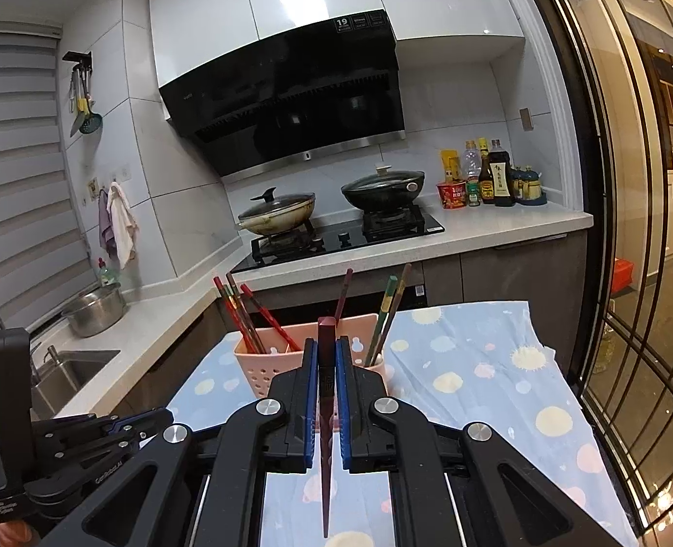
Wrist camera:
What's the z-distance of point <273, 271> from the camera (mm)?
961mm

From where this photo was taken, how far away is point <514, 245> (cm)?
81.7cm

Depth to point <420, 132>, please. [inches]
49.3in

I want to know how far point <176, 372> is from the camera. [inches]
28.0in

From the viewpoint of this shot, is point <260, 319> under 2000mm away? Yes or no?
yes

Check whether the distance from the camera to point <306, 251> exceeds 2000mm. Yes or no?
no

